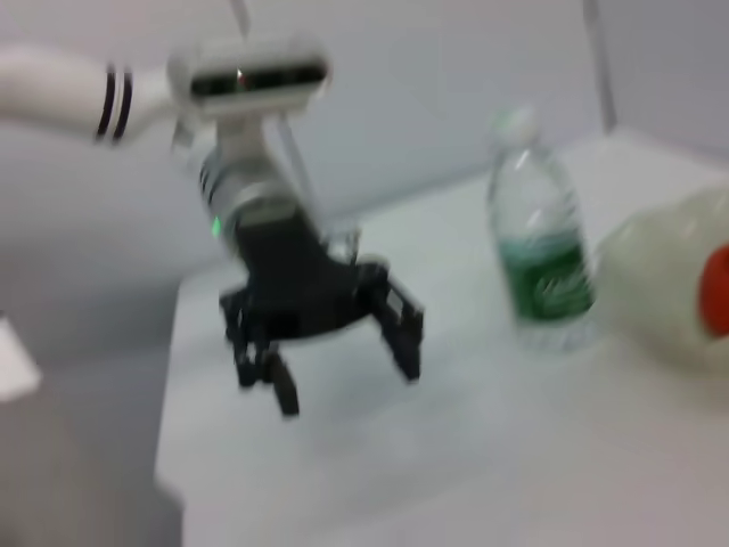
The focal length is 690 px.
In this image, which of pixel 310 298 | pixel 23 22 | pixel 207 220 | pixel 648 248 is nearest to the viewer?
pixel 310 298

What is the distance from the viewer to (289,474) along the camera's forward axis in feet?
1.539

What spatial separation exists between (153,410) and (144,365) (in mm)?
74

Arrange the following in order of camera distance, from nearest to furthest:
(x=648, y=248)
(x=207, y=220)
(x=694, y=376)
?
(x=694, y=376) < (x=648, y=248) < (x=207, y=220)

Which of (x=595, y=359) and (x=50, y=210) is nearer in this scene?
(x=595, y=359)

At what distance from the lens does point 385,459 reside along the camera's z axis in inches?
17.92

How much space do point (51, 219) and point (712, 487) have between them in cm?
77.9

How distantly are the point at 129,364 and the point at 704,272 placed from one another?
0.752 meters

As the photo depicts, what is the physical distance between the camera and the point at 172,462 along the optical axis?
0.521m

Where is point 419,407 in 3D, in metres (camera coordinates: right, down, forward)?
(0.034, 0.095, 0.496)

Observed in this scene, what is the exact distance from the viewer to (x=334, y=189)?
0.916 m

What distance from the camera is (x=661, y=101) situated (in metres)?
0.797

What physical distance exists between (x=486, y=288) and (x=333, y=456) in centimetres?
23.3

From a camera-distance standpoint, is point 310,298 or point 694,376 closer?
point 310,298

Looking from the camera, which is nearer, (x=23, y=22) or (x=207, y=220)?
(x=23, y=22)

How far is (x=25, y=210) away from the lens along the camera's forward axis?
33.41 inches

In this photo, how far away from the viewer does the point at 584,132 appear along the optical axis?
931 mm

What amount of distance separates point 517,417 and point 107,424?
2.365 feet

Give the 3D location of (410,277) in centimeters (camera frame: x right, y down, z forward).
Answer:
(3.9, 0.3, 69.8)

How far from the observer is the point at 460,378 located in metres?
0.513

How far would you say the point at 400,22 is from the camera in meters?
0.847

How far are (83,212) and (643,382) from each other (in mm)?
691

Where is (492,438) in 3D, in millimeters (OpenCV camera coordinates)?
(78, 105, 446)
